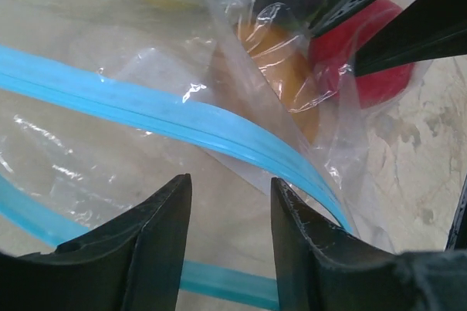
Going to the blue zip strip @ <227, 284> after the red fruit @ <332, 49>, would the gripper head right or left?
Left.
When the red fruit @ <332, 49> is pulled away from the blue zip strip @ <227, 284>, which side of the red fruit @ <332, 49> goes first, left or right?
Right.
